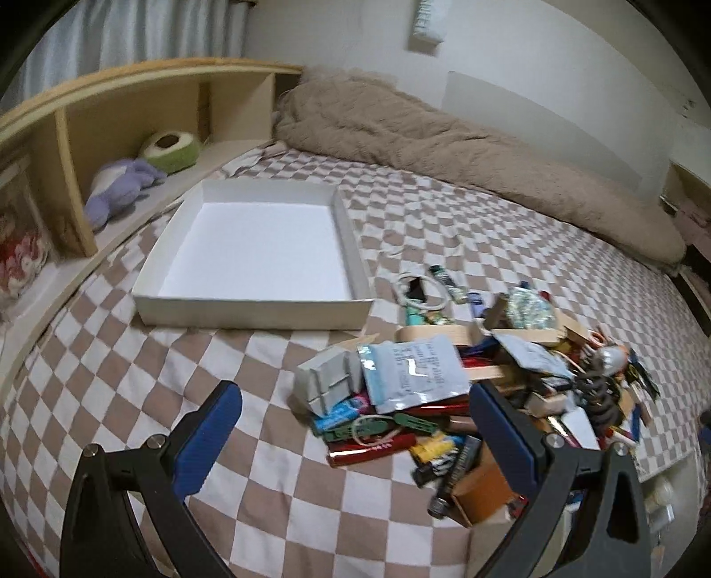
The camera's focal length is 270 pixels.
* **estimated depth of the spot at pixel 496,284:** 42 cm.
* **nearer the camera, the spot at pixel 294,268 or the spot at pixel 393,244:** The spot at pixel 294,268.
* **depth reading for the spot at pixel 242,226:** 42 cm.
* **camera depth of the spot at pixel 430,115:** 73 cm.
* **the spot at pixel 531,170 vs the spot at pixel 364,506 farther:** The spot at pixel 531,170.
